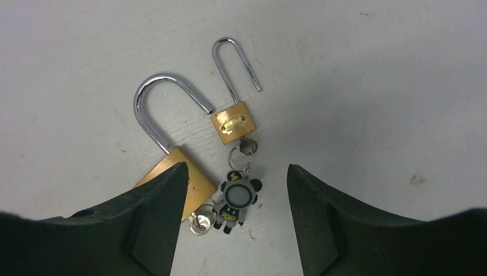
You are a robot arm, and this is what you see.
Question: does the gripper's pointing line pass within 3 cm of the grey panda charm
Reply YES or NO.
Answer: NO

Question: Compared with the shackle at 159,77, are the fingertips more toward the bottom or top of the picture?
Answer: The fingertips are closer to the bottom edge than the shackle at 159,77.

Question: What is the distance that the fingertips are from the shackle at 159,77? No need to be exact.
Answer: That's about 12 cm.

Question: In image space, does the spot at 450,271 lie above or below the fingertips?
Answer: In the frame, the spot at 450,271 is below the fingertips.

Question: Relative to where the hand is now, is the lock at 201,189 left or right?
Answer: The answer is left.

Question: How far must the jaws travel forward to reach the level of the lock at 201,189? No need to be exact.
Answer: Still 2 cm.

